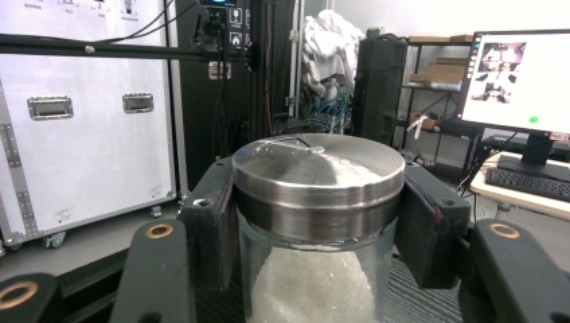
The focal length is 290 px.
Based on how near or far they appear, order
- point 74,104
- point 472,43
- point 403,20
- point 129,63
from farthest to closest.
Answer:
point 403,20 → point 129,63 → point 74,104 → point 472,43

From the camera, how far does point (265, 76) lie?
3.912ft

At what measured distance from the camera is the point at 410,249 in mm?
82

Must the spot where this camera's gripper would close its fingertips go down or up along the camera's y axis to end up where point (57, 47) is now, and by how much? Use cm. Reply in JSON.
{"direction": "up", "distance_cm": 30.2}

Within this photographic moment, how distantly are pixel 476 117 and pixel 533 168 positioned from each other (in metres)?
0.275

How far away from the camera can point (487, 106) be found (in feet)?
3.734

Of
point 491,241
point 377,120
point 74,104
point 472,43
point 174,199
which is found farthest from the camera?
point 377,120

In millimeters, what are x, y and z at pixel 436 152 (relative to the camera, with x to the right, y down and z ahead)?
(1470, -76, 2827)

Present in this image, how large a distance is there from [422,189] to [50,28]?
1.726 metres

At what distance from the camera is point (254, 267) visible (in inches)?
3.29

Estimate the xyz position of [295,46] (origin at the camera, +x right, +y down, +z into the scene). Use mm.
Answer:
(81, -908, 2322)

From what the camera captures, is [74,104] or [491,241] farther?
[74,104]

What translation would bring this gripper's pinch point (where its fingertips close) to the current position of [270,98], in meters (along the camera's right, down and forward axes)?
(-0.069, -0.269, 1.137)

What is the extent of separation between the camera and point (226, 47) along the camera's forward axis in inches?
42.70

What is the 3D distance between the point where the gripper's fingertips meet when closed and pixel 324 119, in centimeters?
212.1

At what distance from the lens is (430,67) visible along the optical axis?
2.577 meters

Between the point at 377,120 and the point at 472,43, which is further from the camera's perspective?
the point at 377,120

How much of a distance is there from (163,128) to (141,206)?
0.500m

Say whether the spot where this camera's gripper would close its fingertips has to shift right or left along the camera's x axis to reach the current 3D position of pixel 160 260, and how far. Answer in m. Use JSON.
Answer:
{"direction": "left", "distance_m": 0.033}

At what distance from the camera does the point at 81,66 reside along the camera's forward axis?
1397 millimetres

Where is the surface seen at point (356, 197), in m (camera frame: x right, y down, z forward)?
(0.017, 0.009, 0.071)

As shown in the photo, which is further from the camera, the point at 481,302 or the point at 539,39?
the point at 539,39

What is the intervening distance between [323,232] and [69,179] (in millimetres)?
1793

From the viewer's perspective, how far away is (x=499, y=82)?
110.2 cm

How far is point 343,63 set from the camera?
2511 millimetres

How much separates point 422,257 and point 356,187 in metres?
0.027

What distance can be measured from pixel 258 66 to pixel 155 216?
122.3 cm
